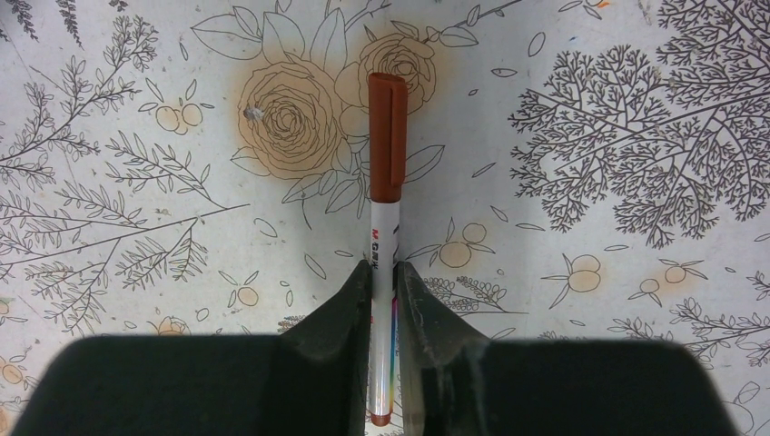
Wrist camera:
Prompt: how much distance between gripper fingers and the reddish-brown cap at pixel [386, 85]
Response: Looks like 6.7 centimeters.

